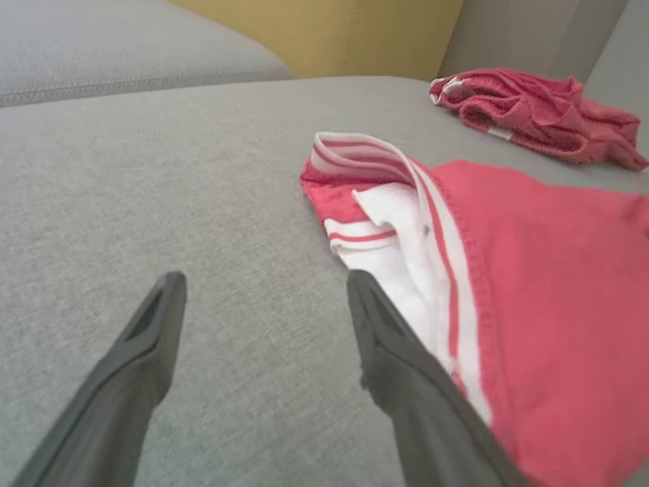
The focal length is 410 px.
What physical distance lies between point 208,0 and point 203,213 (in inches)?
33.79

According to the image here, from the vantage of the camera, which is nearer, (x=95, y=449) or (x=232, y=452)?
(x=95, y=449)

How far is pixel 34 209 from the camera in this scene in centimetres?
16.7

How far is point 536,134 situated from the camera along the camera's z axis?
1.195 feet

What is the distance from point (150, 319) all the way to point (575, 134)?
37.1cm

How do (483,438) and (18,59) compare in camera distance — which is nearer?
(483,438)

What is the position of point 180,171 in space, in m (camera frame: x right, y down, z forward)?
(-0.080, -0.040, 0.219)

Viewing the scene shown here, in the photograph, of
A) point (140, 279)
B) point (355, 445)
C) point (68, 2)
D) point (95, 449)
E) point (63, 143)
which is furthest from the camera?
point (68, 2)

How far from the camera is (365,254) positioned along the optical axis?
18.3 centimetres

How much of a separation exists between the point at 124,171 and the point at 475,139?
0.958 ft

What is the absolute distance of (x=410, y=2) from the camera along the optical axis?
0.712 metres

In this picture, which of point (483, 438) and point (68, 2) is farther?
point (68, 2)

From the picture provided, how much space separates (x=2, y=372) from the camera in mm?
110

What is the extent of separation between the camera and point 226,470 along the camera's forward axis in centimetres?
11.1

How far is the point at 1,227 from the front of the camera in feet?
0.506

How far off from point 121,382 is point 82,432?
0.011 metres

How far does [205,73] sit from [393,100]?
0.879 feet

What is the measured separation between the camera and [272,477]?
11.5 cm

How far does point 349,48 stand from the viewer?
0.687m

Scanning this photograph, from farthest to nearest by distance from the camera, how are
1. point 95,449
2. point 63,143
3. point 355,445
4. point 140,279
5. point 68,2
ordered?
point 68,2 → point 63,143 → point 140,279 → point 355,445 → point 95,449

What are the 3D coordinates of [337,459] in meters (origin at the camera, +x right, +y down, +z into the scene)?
(0.004, 0.067, 0.126)

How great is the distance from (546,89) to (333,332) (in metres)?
0.312

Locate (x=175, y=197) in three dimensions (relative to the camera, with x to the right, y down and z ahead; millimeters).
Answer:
(-75, -23, 199)
